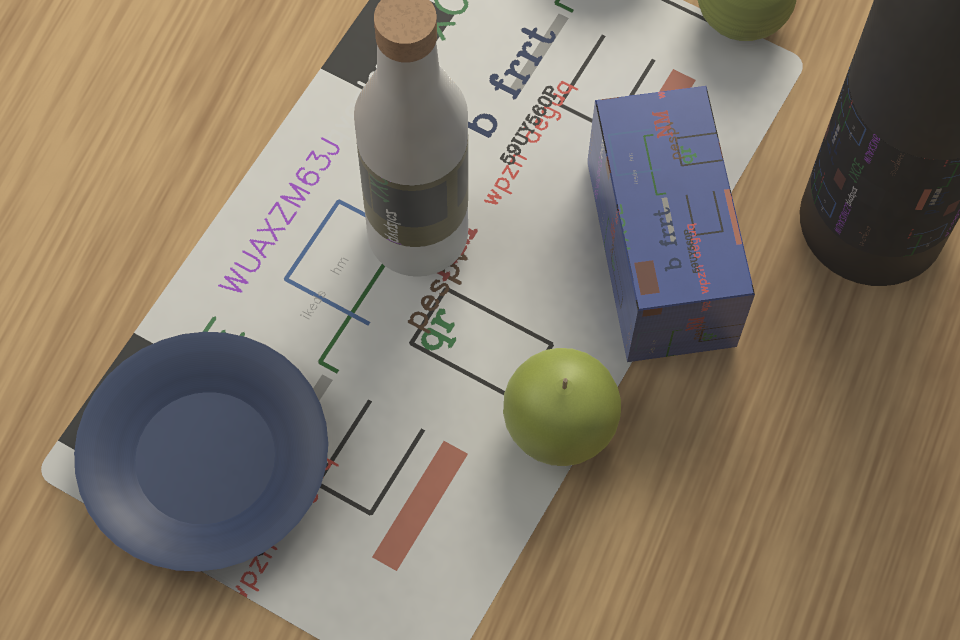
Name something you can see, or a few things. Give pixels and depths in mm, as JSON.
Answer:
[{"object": "box", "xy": [668, 224], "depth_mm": 1007}]

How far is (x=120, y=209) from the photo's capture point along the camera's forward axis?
109.4 centimetres

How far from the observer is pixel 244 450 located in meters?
1.028

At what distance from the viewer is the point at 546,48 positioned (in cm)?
113.9

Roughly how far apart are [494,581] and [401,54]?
0.301 metres

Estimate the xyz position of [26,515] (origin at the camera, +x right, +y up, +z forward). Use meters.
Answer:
(-0.252, -0.109, 1.018)

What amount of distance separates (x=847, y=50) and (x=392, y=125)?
0.351 meters

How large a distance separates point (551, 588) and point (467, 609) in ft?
0.156

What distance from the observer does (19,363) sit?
3.457 feet

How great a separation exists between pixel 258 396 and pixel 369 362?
0.219 ft

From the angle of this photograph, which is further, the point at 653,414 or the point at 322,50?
the point at 322,50

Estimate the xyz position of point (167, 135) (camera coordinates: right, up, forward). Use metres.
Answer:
(-0.190, 0.112, 1.114)

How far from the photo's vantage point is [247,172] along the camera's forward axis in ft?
3.619

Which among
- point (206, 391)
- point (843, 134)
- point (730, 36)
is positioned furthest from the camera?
point (730, 36)

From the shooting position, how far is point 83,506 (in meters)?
1.020

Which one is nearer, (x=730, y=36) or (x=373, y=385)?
(x=373, y=385)

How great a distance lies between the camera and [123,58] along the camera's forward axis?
44.70 inches

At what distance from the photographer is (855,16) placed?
45.28 inches
